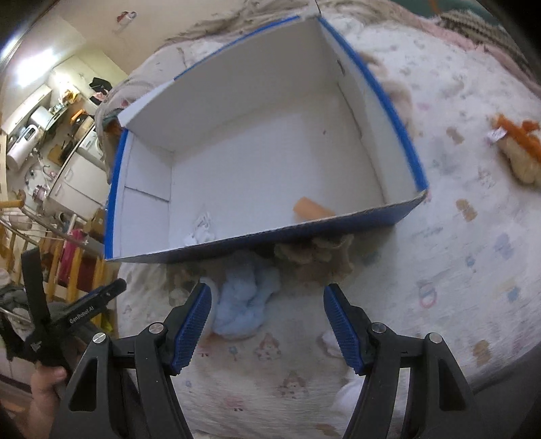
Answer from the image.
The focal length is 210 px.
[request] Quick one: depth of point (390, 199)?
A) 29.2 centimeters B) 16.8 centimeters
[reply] B)
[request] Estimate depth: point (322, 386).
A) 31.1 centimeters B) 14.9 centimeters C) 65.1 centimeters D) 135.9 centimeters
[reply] B)
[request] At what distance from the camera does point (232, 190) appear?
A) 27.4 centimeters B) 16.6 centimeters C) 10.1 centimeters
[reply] A)
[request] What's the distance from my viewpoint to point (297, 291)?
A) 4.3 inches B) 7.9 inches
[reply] B)
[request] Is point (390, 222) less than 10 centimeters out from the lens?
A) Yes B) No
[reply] B)
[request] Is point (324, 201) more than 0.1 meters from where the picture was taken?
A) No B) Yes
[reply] B)
